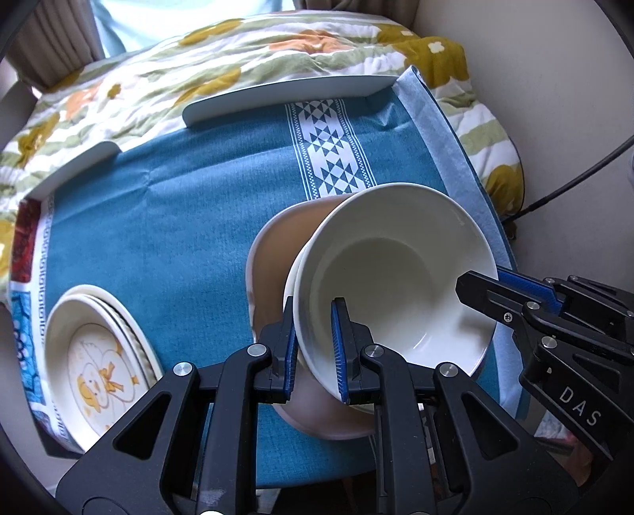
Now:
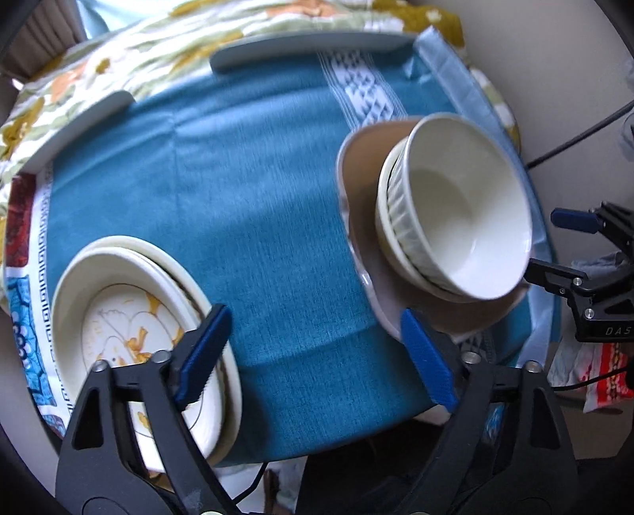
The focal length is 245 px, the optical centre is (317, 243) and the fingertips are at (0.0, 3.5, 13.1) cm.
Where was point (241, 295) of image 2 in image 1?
[187, 351]
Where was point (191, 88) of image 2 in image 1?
[165, 145]
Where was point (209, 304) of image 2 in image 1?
[154, 358]
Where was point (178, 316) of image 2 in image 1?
[130, 362]
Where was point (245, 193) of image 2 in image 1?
[197, 260]
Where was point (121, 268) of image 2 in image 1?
[94, 314]
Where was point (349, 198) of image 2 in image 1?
[255, 292]
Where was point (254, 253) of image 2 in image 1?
[200, 316]
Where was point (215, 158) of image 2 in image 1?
[177, 221]
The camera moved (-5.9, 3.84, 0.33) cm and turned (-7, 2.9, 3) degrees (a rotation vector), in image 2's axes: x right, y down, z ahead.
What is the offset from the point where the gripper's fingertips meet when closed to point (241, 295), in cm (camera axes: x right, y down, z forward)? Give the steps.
Match in image 1: (187, 351)
Lens distortion: too large to triangulate
Estimated depth ≈ 17.7 cm
Right of the camera ≈ -5.8 cm
Down from the camera ≈ 4.0 cm
From the fingertips = (right, down, depth) - fingertips = (-5.8, 4.0, 17.7) - (0.0, 3.5, 13.1) = (-5.8, 0.5, 4.6) cm
Would the fingertips close on that exact spot? no
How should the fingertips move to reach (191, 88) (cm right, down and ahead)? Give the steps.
Match in image 1: (165, 145)
Lens distortion: too large to triangulate
Estimated depth ≈ 21.1 cm
Right of the camera ≈ -14.3 cm
Down from the camera ≈ -17.7 cm
From the fingertips = (right, down, depth) - fingertips = (-14.3, -17.7, 21.1) - (0.0, 3.5, 13.1) = (-14.3, -21.2, 8.0) cm
Would the fingertips close on that exact spot? no
